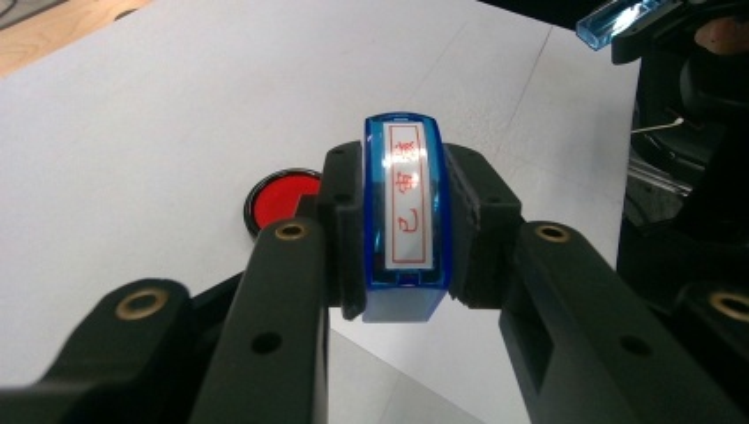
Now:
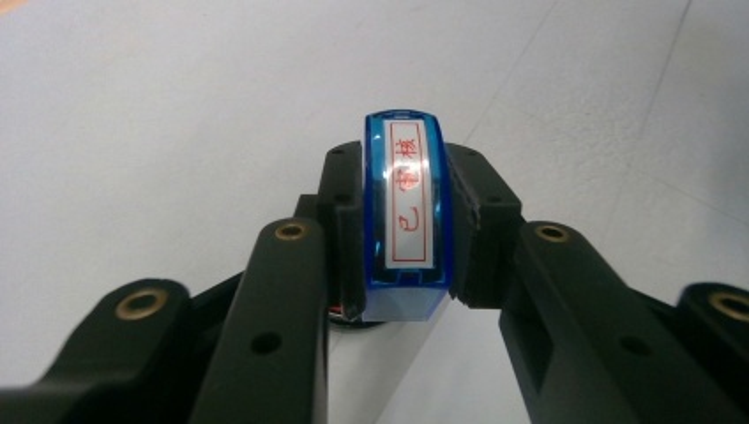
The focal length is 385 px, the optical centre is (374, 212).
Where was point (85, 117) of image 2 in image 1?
[97, 131]
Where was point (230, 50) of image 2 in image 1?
[205, 83]
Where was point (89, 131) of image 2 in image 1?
[100, 140]
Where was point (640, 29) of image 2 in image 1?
[509, 61]
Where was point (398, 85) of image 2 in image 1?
[331, 103]
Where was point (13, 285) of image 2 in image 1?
[49, 241]
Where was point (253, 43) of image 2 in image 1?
[223, 78]
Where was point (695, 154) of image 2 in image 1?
[545, 141]
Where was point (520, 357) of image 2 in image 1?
on the gripper
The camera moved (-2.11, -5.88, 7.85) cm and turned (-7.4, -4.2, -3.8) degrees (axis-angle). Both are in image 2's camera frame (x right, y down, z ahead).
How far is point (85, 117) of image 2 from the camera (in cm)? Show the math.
In image 1: (97, 131)
Lens distortion: small
Without the rotation = (97, 131) rotated by (7.4, 4.2, 3.8) degrees = (136, 65)
Shift in y = 65 - 117 = -52 px
Pixels from centre = 65 - 212 = -147 px
Depth = (focal length × move down - pixels from centre × move ahead) / shift = (385 × (-5.88) - (-147) × 7.85) / (-52) = (-2263.8 - (-1153.95)) / (-52) = -1109.85 / (-52) = 21.3 cm
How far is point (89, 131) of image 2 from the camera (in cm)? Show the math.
In image 1: (100, 140)
Lens distortion: small
Without the rotation = (100, 140) rotated by (7.4, 4.2, 3.8) degrees = (139, 75)
Shift in y = 75 - 131 = -56 px
Pixels from centre = 75 - 212 = -137 px
Depth = (focal length × move down - pixels from centre × move ahead) / shift = (385 × (-5.88) - (-137) × 7.85) / (-56) = (-2263.8 - (-1075.45)) / (-56) = -1188.35 / (-56) = 21.2 cm
